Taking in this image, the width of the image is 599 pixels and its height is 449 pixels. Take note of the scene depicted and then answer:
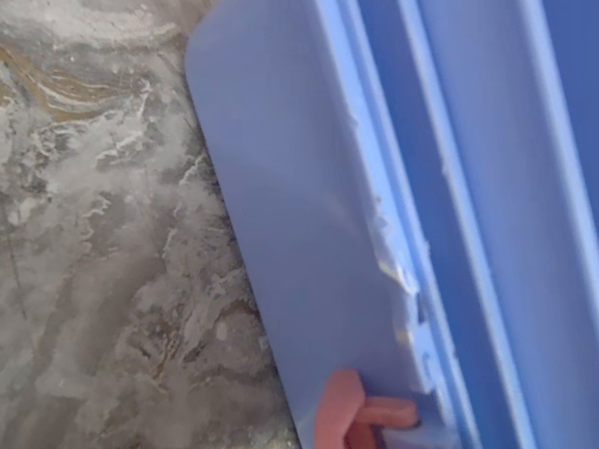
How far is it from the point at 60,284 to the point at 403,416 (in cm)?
8.9

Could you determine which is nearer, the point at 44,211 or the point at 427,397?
the point at 427,397

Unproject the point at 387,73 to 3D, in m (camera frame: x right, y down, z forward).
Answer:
(0.017, -0.028, 0.091)

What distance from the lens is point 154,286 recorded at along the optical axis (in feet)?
0.438

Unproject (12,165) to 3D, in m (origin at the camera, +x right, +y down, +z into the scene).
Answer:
(-0.072, -0.014, 0.115)

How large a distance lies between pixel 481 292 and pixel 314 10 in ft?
0.192

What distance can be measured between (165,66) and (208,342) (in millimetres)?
82

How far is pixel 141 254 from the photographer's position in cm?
13.3

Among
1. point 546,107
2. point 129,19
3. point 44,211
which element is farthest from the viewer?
point 129,19

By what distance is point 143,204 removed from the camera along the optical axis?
13.5 cm

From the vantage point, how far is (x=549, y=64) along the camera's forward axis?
0.261 ft

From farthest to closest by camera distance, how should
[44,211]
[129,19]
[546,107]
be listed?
[129,19], [44,211], [546,107]

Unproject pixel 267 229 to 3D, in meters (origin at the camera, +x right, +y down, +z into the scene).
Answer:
(-0.009, 0.002, 0.127)

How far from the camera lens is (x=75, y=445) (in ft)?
0.378

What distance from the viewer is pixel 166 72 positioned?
0.145 m

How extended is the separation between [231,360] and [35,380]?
2.15 inches

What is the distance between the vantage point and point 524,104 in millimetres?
81

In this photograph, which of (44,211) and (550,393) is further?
(44,211)

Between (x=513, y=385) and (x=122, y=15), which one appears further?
(x=122, y=15)

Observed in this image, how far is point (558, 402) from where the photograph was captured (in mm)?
91

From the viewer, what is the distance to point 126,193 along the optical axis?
0.434ft

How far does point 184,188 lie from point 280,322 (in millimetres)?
49
